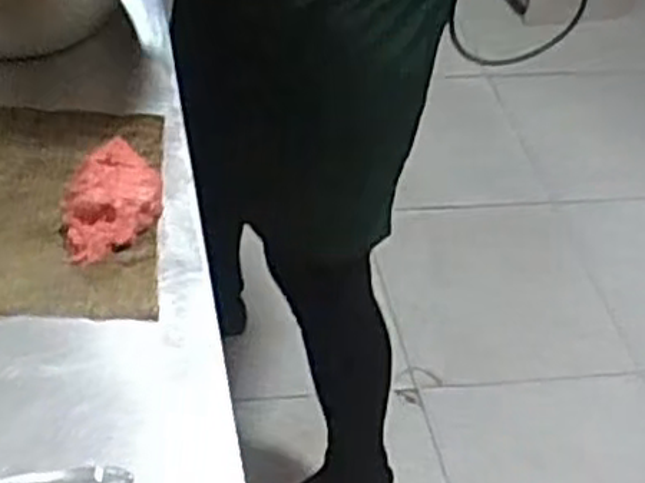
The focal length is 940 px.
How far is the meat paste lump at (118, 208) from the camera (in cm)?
66.5
